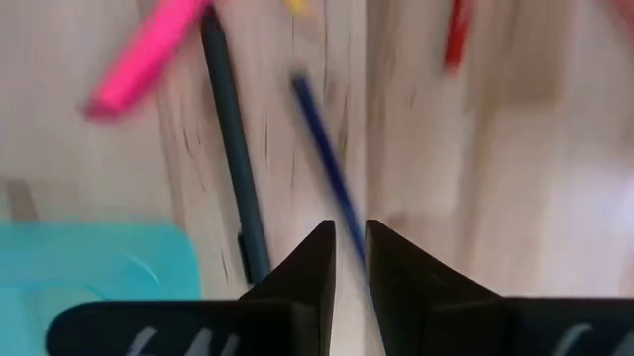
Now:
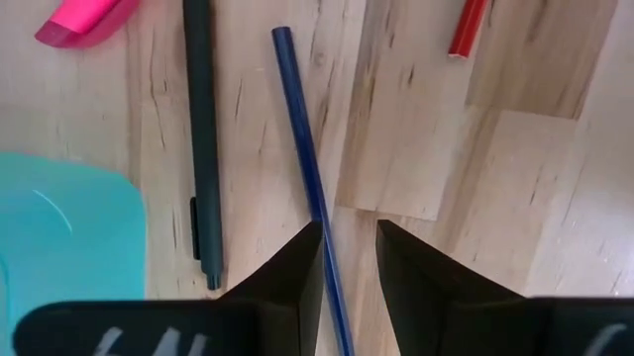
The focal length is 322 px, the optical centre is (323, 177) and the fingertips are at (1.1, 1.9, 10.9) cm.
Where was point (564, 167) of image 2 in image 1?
[555, 153]
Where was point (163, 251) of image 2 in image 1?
[217, 285]
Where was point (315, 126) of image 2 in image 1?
[338, 149]
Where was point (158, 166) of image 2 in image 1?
[202, 208]
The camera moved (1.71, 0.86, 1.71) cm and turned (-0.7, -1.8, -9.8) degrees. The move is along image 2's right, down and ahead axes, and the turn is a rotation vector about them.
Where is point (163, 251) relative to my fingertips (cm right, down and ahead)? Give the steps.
Match in image 1: (217, 285)
Lens distortion: small
Without the rotation = (217, 285) rotated by (0.7, 1.8, 9.8) degrees = (212, 261)
Parallax in x = 212 - 163 = 49 px
Pixels from centre = 212 - 323 = -111 px
Depth = (focal length · move right - pixels from centre · move ahead) / parallax = (322 · 1.71 - (-111) · 1.71) / 49 = (550.62 - (-189.81)) / 49 = 740.43 / 49 = 15.1 cm
Right of the camera = (x - centre x) · depth / focal length = (163 - 323) · 15.1 / 322 = -7.5 cm
Down from the camera = (y - centre y) · depth / focal length = (251 - 177) · 15.1 / 322 = 3.5 cm
Offset = (right, down, depth) - fingertips = (-7.5, 3.5, 15.1) - (1.1, 1.9, 10.9) = (-8.6, 1.6, 4.2) cm
Between the fingers? no
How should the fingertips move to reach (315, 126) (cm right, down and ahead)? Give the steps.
Match in image 1: (338, 149)
Lens distortion: small
Without the rotation = (338, 149) rotated by (0.7, 1.8, 9.8) degrees = (353, 149)
Parallax in x = 353 - 315 = 38 px
Pixels from centre = 353 - 323 = 30 px
Depth = (focal length · move right - pixels from centre · move ahead) / parallax = (322 · 1.71 - 30 · 1.71) / 38 = (550.62 - 51.3) / 38 = 499.32 / 38 = 13.1 cm
Right of the camera = (x - centre x) · depth / focal length = (315 - 323) · 13.1 / 322 = -0.3 cm
Down from the camera = (y - centre y) · depth / focal length = (126 - 177) · 13.1 / 322 = -2.1 cm
Offset = (right, down, depth) - fingertips = (-0.3, -2.1, 13.1) - (1.1, 1.9, 10.9) = (-1.4, -4.0, 2.2) cm
Between the fingers? no
